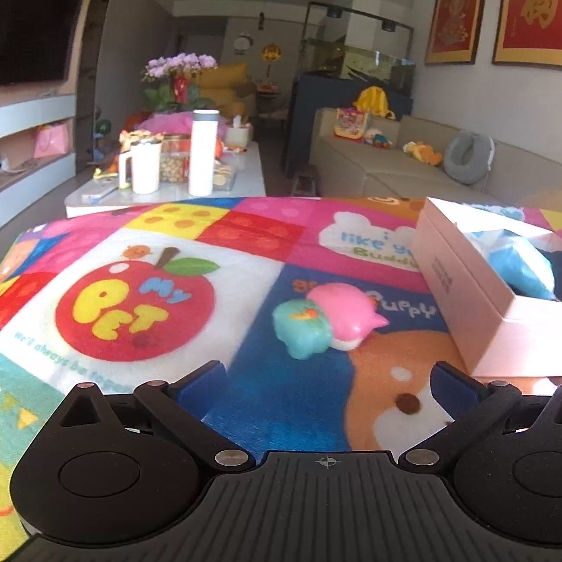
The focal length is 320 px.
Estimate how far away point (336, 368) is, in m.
0.20
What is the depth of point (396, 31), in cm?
235.0
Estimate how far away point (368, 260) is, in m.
0.33
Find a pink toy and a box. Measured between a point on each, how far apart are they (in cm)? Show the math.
Pink toy: at (348, 307), depth ≈ 20.1 cm
Box: at (504, 334), depth ≈ 18.3 cm
Offset in the image plane ≈ 10.2 cm
Depth offset = 20.1 - 18.3 = 1.8 cm
Distance = sqrt(offset in the image plane^2 + depth offset^2) = sqrt(10.2^2 + 1.8^2) = 10.4 cm
